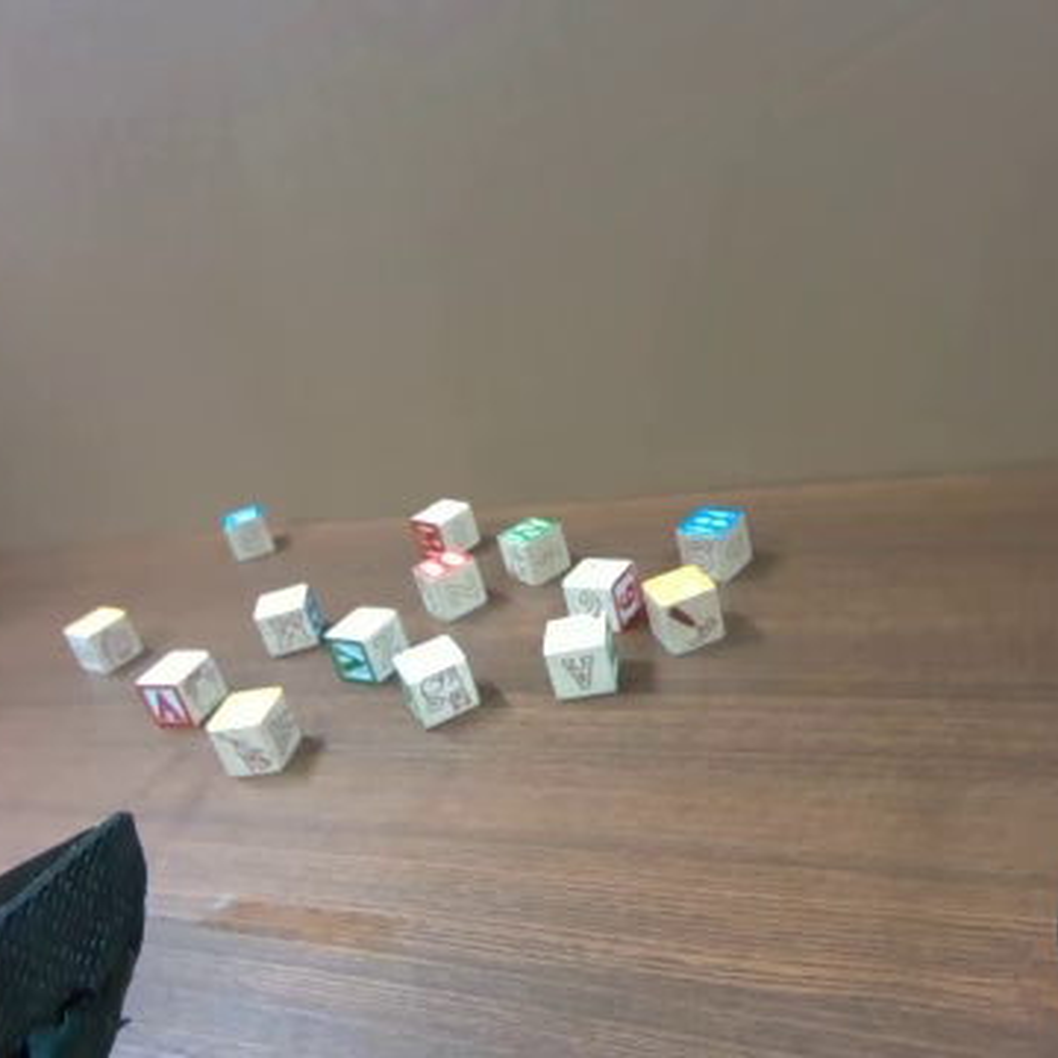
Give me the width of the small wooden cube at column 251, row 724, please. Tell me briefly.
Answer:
roughly 3.9 cm
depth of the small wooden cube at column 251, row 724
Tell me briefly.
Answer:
45.0 cm.
